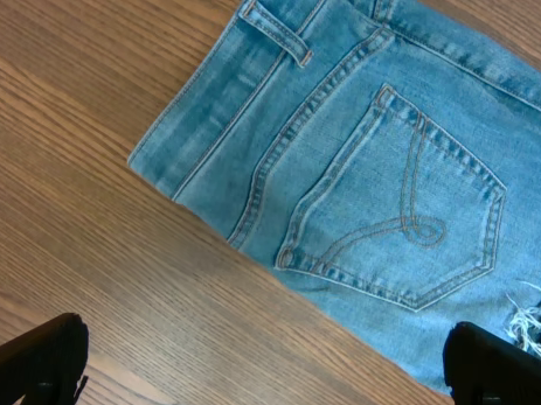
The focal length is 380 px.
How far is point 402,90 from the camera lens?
27.6 cm

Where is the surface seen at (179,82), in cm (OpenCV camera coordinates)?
(-6.9, -9.0, 28.5)

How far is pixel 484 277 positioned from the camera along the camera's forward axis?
0.947 feet

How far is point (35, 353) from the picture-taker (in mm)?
75

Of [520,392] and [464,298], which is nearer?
[520,392]

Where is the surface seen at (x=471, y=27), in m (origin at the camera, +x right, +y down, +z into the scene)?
(0.145, -0.126, 0.271)

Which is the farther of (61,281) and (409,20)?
(61,281)

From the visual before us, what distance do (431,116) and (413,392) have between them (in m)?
0.217

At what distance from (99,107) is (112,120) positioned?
0.014 metres

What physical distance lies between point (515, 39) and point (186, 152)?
0.254 m

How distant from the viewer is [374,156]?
0.282 metres

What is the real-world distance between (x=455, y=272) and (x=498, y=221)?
5.0 cm

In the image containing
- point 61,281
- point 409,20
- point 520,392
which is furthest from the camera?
point 61,281

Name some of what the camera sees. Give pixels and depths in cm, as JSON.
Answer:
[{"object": "pocket", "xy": [396, 201], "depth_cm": 28.5}]

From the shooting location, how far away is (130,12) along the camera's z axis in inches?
11.06

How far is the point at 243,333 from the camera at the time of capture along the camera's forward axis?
30.3 cm

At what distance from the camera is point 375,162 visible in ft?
0.927

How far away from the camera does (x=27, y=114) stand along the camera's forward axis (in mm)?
293
